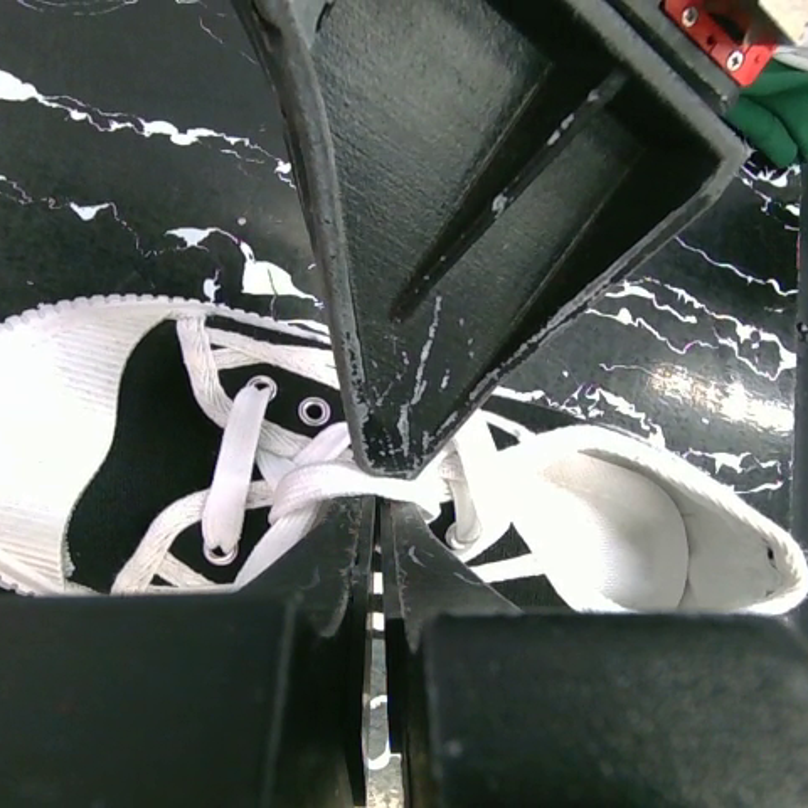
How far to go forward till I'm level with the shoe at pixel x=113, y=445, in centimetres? About 2.3 centimetres.
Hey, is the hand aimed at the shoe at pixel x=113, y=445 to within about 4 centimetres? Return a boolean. False
